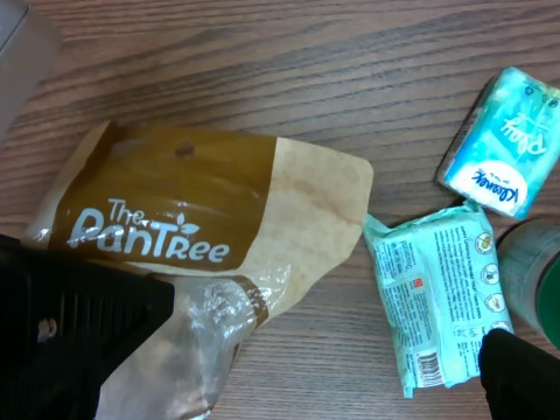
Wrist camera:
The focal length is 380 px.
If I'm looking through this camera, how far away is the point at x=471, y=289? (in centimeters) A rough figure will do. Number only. 22
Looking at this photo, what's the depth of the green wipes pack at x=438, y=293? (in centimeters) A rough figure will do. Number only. 22
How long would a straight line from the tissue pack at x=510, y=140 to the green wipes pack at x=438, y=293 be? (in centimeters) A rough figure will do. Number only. 10
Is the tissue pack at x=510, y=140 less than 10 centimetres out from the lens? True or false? False.
